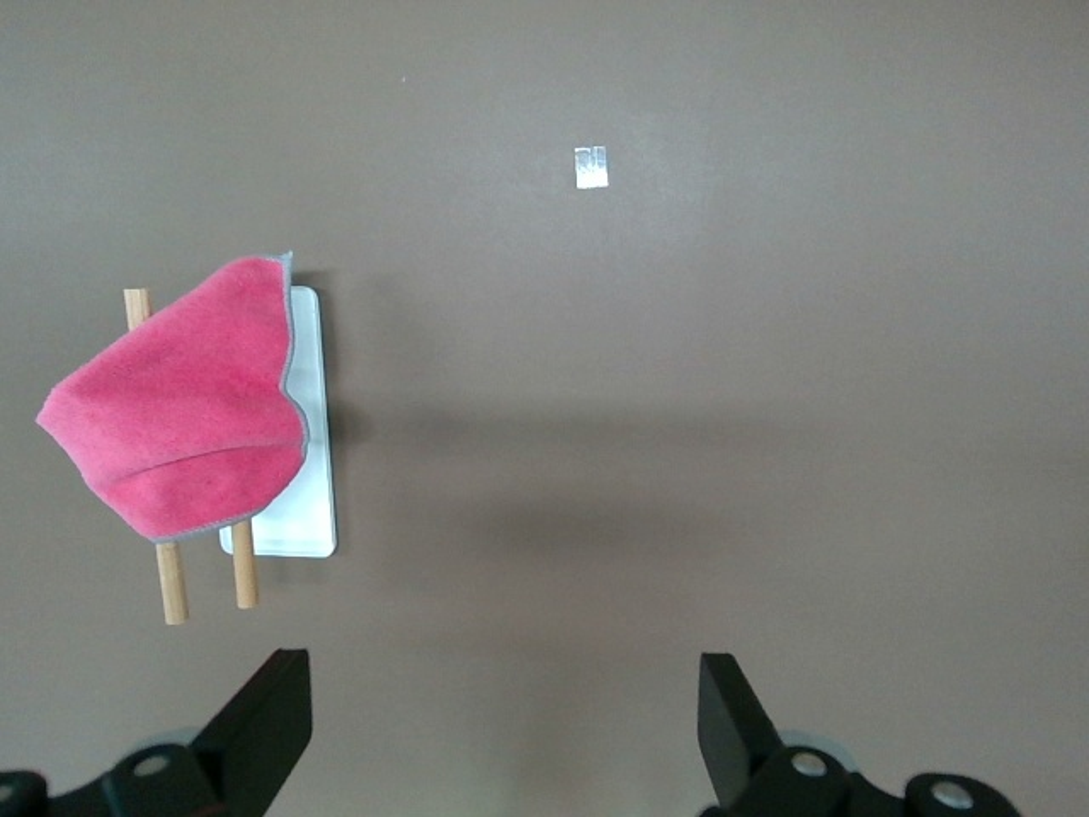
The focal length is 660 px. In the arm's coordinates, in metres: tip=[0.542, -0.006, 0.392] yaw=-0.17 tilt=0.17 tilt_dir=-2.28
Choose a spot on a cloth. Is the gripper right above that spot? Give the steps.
Cloth: at (179, 424)
Spot straight below the gripper: (578, 379)
Error right in the image ≈ -0.255 m
Error up in the image ≈ -0.002 m
Image right, in the arm's axes = (cos(yaw), sin(yaw)) = (cos(-0.17), sin(-0.17)) = (0.986, -0.169)
Image up, in the arm's axes = (-sin(yaw), cos(yaw)) = (0.169, 0.986)
Move = error right · image right + error up · image up = -0.255 · (0.986, -0.169) + (-0.002) · (0.169, 0.986) = (-0.252, 0.041) m
New position = tip + move = (0.542, -0.006) + (-0.252, 0.041) = (0.290, 0.035) m
Length of the move = √((-0.252)² + 0.041²) = 0.255 m
Lined up (within 0.02 m)? 0.255 ≥ 0.02, so no
